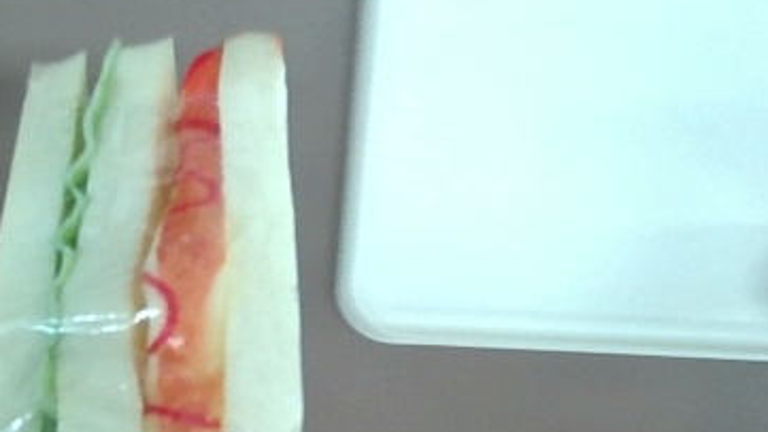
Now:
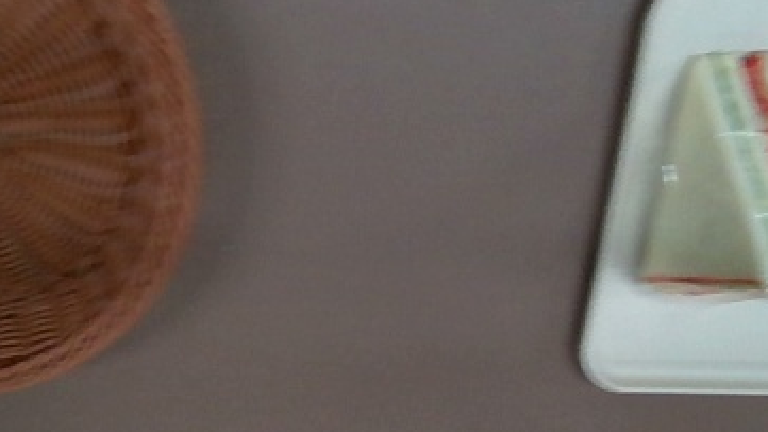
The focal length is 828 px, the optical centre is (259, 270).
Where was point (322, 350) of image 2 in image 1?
hidden
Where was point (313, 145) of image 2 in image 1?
[7, 47]
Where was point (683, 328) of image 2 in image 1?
[461, 269]
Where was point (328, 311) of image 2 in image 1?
hidden
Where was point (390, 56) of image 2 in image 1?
out of view
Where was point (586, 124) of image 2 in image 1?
[320, 21]
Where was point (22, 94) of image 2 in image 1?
out of view
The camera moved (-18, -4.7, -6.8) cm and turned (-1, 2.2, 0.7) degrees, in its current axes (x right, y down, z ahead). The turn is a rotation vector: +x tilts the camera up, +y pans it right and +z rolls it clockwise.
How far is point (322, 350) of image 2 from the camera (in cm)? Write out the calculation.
Match in image 1: hidden, so can't triangulate
Estimated depth ~ 53.4 cm
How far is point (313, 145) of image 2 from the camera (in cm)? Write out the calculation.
Match in image 1: (7, 47)
Lens distortion: small
With the camera's turn undone = (7, 47) rotated by (1, -2.2, -0.7) degrees = (-32, 32)
Parallax in x = -32 - 313 = -345 px
Pixels from centre = -32 - 259 = -291 px
Depth = (focal length * move right - pixels from centre * move ahead) / parallax = (828 * (-18) - (-291) * (-6.8)) / (-345) = (-14904 - 1978.8) / (-345) = -16882.8 / (-345) = 48.9 cm
